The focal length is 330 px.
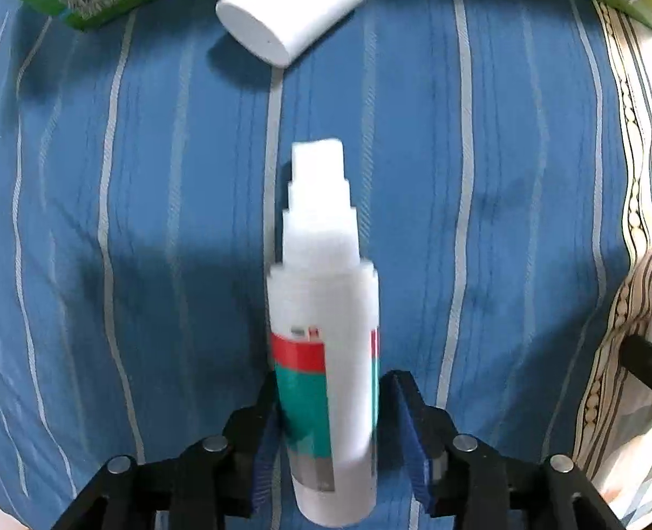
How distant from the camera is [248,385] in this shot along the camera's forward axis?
102mm

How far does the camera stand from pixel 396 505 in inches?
4.35

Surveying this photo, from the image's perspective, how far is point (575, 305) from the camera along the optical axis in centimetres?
9.8

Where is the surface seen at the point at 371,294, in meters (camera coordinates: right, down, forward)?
(0.011, 0.007, 0.078)

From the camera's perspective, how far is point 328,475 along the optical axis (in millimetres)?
81

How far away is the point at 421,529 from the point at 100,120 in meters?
0.213

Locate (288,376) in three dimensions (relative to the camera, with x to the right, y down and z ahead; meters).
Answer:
(-0.010, 0.028, 0.079)

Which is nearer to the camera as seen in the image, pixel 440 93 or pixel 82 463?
pixel 440 93

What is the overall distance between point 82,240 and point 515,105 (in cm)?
15.3

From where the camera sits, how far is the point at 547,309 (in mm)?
98

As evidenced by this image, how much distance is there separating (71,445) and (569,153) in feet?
0.804

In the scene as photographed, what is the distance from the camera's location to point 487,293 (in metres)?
0.097

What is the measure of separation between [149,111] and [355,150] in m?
0.067

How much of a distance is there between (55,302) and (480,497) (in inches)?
5.78

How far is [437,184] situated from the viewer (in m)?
0.092

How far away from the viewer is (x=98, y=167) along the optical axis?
9.0 cm

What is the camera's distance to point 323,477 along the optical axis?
0.268ft

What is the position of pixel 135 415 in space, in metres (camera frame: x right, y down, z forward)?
(-0.076, 0.057, 0.104)

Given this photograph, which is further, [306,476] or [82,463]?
[82,463]

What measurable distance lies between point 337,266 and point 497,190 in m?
0.059
